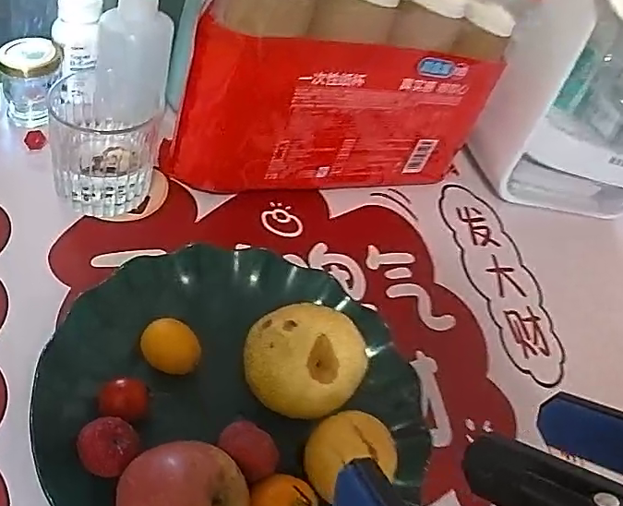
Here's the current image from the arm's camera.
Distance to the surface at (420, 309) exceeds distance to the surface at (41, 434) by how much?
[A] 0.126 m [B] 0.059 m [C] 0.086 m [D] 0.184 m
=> [D]
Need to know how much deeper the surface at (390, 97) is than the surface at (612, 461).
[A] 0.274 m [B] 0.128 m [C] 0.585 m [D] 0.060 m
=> [A]
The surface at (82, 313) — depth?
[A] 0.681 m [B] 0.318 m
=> [B]
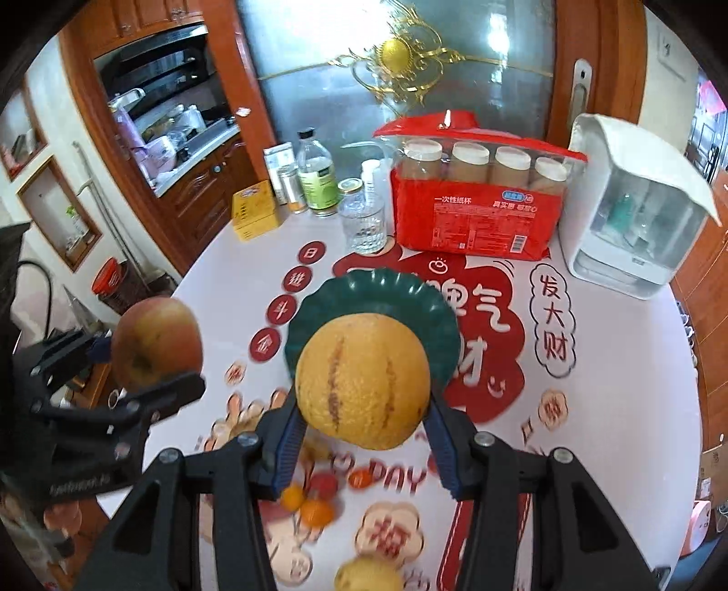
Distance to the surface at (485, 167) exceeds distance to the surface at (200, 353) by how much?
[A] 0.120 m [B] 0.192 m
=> [B]
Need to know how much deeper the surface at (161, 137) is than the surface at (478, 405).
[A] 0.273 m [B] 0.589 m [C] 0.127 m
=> [B]
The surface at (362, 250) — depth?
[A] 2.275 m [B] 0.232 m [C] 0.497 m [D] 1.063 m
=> [C]
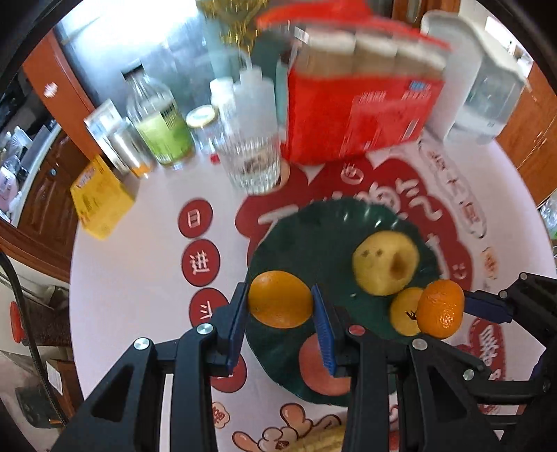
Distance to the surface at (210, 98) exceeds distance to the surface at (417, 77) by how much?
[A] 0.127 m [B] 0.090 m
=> [A]
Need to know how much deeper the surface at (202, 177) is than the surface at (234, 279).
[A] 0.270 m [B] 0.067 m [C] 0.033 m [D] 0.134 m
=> [B]
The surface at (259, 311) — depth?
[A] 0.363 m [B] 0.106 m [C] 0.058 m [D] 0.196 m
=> [B]
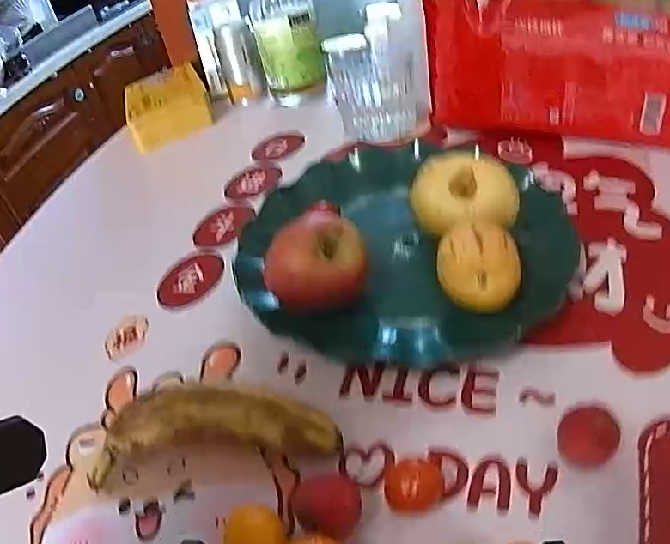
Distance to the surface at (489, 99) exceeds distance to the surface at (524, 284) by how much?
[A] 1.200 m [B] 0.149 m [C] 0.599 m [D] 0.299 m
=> [B]
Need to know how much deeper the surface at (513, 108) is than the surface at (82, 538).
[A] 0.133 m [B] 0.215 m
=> [B]
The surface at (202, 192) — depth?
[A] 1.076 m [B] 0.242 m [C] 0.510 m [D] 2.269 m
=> [C]
